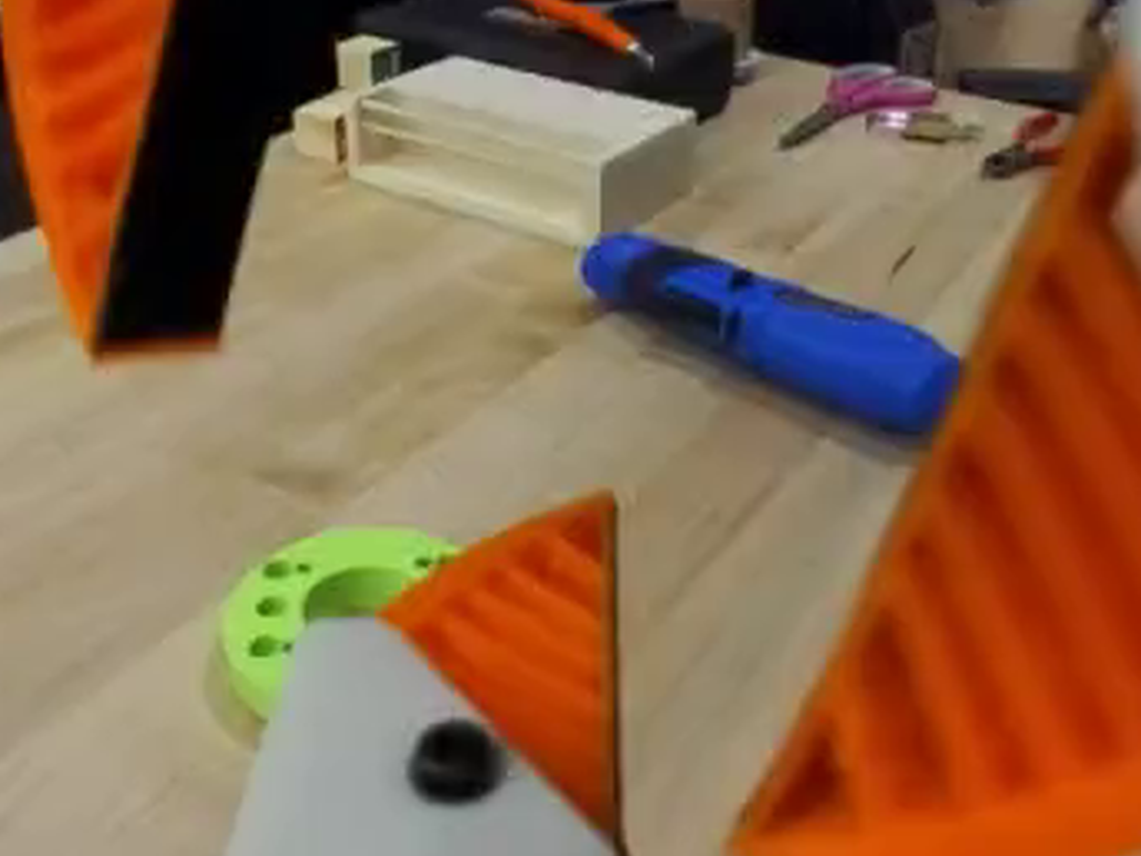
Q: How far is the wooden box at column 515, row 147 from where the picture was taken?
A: Around 27.3 inches.
